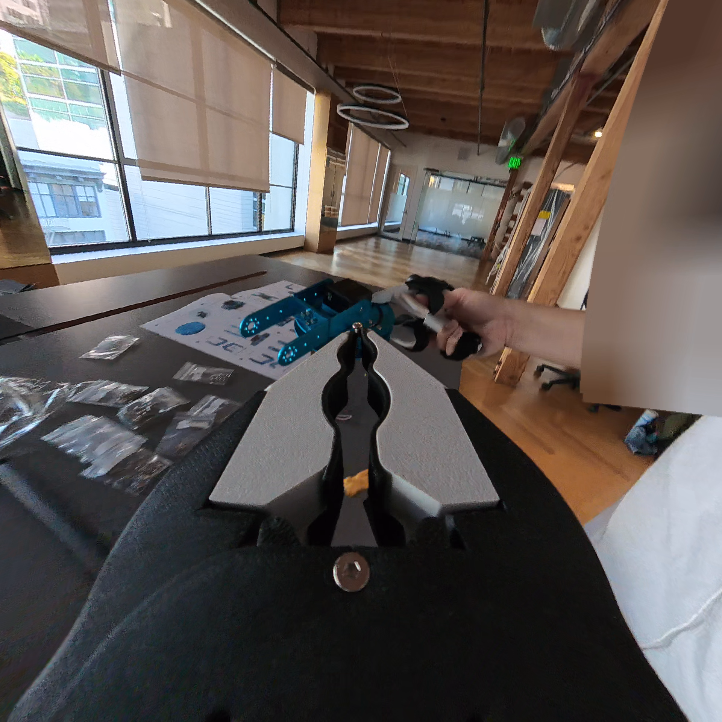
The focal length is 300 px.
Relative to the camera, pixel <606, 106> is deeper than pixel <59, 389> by fourteen feet.
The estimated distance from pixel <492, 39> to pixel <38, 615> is eighteen feet.
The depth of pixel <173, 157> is twelve feet.
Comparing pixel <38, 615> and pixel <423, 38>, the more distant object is pixel <423, 38>.
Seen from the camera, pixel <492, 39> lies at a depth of twelve feet.
